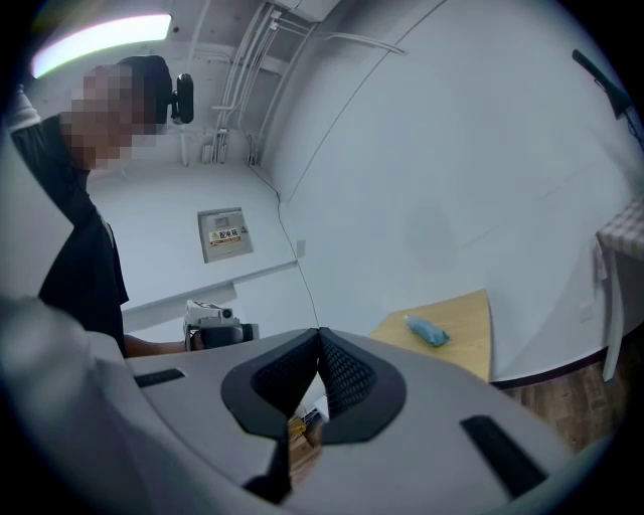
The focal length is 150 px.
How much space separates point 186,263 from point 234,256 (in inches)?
16.57

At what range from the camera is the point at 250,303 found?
120.9 centimetres

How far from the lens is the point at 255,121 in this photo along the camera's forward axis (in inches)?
52.39

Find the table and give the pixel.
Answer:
[464,346]

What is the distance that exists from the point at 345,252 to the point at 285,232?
30.21 inches

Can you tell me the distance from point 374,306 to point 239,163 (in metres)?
2.246

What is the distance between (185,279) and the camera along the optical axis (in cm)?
96.9

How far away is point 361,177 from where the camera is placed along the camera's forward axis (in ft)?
3.026

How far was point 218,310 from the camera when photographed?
0.266 metres

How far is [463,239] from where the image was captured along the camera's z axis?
1.889ft

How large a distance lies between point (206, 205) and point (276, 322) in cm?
133.0

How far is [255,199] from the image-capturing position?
1590 mm

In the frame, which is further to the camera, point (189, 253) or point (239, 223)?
point (239, 223)

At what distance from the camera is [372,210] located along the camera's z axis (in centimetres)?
92.4

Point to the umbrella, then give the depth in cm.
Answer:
[427, 331], 45.4 cm

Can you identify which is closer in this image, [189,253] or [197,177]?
[189,253]

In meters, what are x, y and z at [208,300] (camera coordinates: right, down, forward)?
(-0.982, 0.387, 1.106)

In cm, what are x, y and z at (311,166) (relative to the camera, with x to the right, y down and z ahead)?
(-10.0, -79.1, 123.4)

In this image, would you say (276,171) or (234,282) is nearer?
(234,282)
